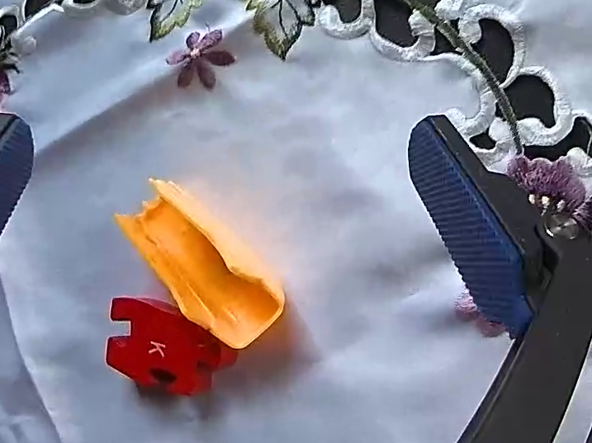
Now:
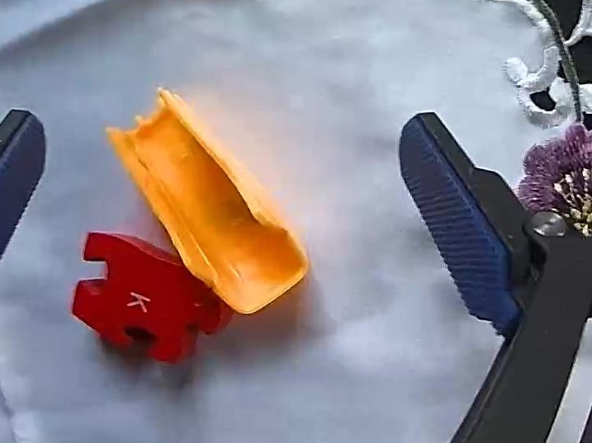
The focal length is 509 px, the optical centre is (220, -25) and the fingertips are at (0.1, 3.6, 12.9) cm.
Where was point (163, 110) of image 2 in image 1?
[159, 195]
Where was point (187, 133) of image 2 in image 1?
[177, 211]
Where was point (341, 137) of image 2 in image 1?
[307, 199]
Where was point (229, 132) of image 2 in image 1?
[214, 207]
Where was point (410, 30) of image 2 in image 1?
[358, 100]
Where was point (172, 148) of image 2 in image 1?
[172, 225]
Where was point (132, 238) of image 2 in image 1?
[147, 299]
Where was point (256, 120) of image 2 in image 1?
[235, 195]
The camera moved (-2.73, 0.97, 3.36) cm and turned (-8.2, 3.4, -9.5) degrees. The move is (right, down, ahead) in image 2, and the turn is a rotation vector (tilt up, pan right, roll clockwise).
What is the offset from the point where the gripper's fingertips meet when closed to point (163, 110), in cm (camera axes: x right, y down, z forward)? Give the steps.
In image 1: (159, 195)
Lens distortion: too large to triangulate
Estimated depth ≈ 14.1 cm
Right of the camera = (x - centre x) × depth / focal length = (163 - 220) × 14.1 / 509 = -1.6 cm
Down from the camera = (y - centre y) × depth / focal length = (110 - (-25)) × 14.1 / 509 = 3.7 cm
Offset = (right, down, depth) - fingertips = (-1.6, 3.7, 14.1) - (0.1, 3.6, 12.9) = (-1.7, 0.1, 1.2) cm
Is that point where the fingertips would close? maybe
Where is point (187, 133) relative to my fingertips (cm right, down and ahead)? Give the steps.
In image 1: (177, 211)
Lens distortion: too large to triangulate
Estimated depth ≈ 13.5 cm
Right of the camera = (x - centre x) × depth / focal length = (187 - 220) × 13.5 / 509 = -0.9 cm
Down from the camera = (y - centre y) × depth / focal length = (133 - (-25)) × 13.5 / 509 = 4.2 cm
Offset = (right, down, depth) - fingertips = (-0.9, 4.2, 13.5) - (0.1, 3.6, 12.9) = (-1.0, 0.6, 0.6) cm
Is that point where the fingertips would close? yes
